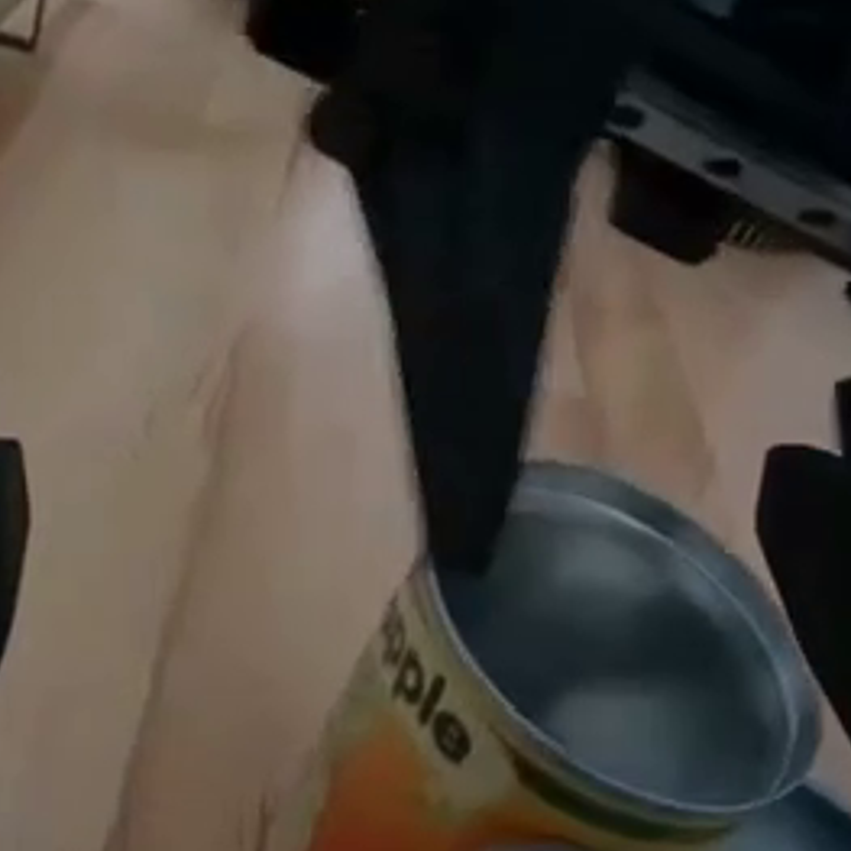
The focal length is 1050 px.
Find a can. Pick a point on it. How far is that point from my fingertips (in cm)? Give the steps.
Where the fingertips would meet: pixel (414, 500), depth ≈ 11.0 cm
Can: pixel (580, 710), depth ≈ 16.3 cm
Ahead = object depth - fingertip depth = 16.3 - 11.0 = 5.3 cm
Right of the fingertips ≈ 3.1 cm
Down from the fingertips ≈ 4.3 cm
Distance = √(ahead² + right² + down²) = √(5.3² + 3.1² + 4.3²) = 7.5 cm
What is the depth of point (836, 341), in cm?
53.5
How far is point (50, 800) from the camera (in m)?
0.218
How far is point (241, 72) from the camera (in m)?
0.565
